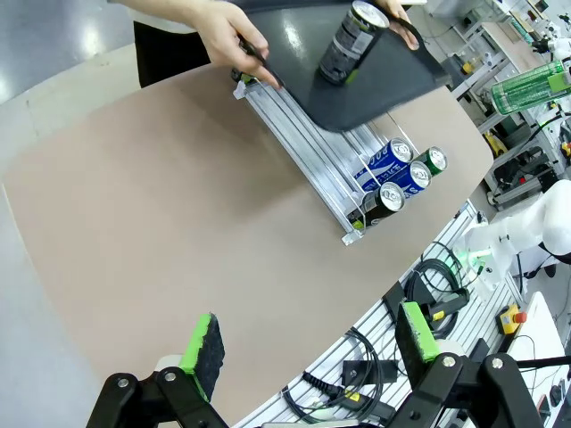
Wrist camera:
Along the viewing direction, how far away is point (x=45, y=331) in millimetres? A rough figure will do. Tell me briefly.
Looks like 1004 millimeters.
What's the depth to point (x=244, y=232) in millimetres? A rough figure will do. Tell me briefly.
The camera is 544 millimeters from point (x=244, y=232).
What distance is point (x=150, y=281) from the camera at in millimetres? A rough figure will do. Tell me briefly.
Approximately 467 millimeters.
